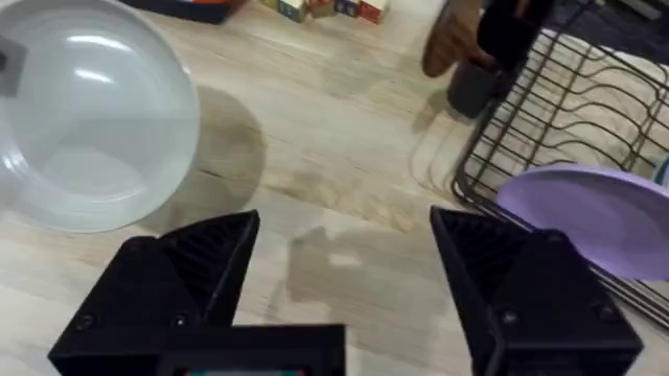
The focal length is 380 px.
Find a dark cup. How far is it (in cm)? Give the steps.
Location: (476, 89)
Endpoints: (451, 78), (491, 98)
Apparent size = √((491 - 451)² + (98 - 78)²) = 45 px
Physical size ≈ 4.6 cm
Distance = focal length × physical size / apparent size = 380 × 4.6 / 45 = 38.8 cm
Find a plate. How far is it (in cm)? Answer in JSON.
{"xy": [90, 124], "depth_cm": 29.7}
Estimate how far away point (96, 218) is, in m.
0.284
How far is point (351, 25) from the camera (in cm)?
49.2
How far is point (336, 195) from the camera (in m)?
0.449
